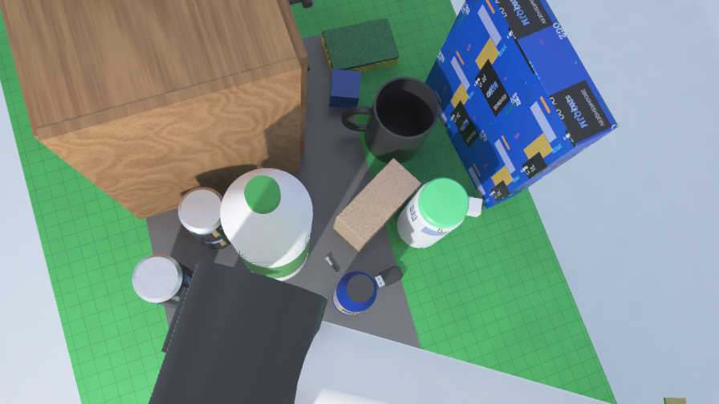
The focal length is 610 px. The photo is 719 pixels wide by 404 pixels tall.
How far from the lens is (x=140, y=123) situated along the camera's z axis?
0.52 metres

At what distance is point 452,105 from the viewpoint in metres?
0.81

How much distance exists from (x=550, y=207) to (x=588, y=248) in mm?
137

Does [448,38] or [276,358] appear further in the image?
[448,38]

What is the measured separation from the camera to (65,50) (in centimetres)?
50.5

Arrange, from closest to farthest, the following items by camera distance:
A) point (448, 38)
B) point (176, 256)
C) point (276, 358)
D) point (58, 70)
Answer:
point (276, 358) → point (58, 70) → point (448, 38) → point (176, 256)

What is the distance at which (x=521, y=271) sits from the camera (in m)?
0.83

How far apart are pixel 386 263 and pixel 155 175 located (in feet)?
1.06

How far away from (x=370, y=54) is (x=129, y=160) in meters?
0.39

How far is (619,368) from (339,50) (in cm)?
105.9

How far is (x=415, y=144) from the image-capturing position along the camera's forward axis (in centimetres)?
77.6

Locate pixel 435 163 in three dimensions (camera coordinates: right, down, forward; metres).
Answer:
(0.107, -0.054, 0.855)

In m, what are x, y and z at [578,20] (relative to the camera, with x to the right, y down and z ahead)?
(0.592, -0.491, 1.634)

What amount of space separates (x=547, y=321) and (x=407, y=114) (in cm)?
34.6

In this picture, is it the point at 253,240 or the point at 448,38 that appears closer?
the point at 253,240

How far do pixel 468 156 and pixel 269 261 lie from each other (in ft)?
1.16

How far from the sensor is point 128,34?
51.4 centimetres

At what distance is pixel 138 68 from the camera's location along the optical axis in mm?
508

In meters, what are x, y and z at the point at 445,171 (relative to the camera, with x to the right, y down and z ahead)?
(0.122, -0.042, 0.854)

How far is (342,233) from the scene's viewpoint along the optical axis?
2.635 feet

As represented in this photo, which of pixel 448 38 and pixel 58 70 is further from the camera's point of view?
pixel 448 38

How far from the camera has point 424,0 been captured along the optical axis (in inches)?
35.92

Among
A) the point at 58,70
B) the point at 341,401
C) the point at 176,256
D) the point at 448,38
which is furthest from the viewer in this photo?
the point at 176,256
